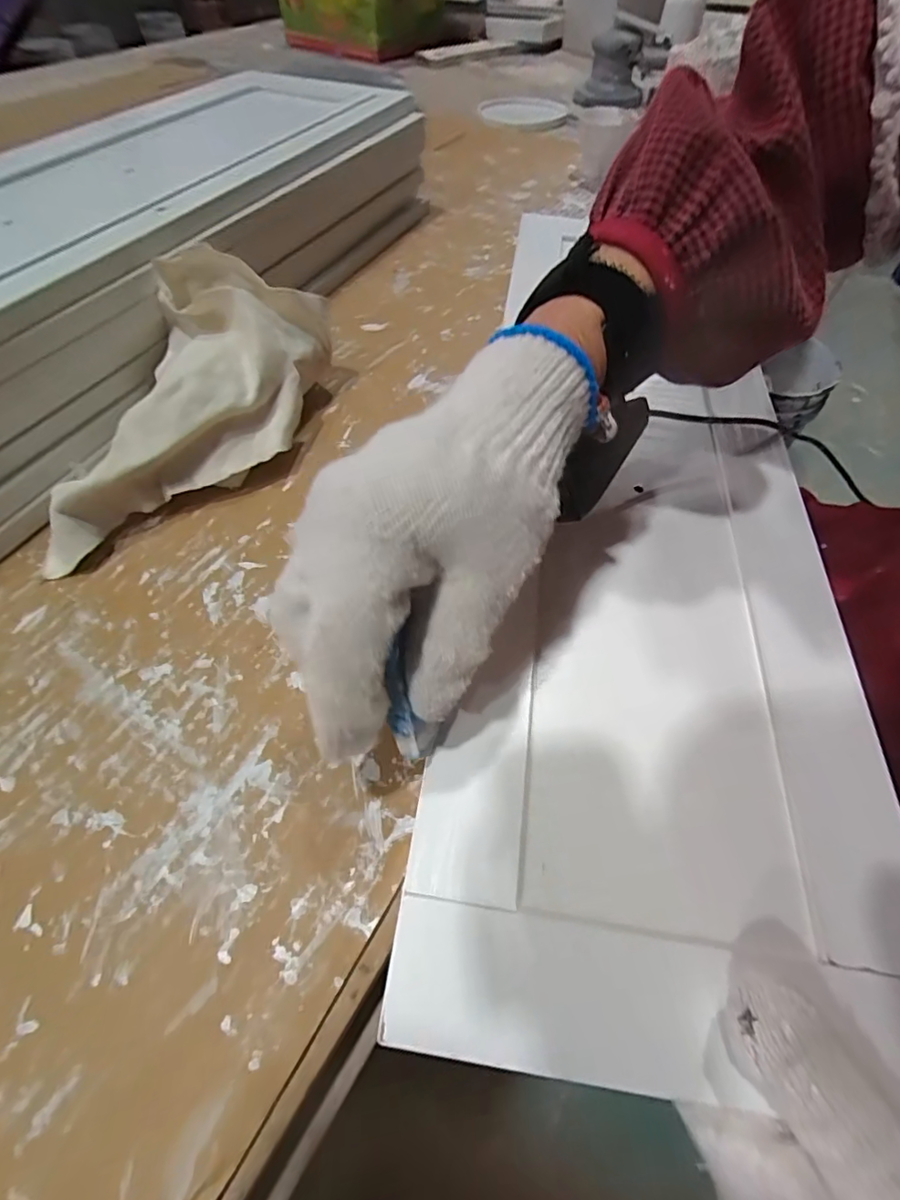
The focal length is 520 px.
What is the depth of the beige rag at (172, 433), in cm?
28.2
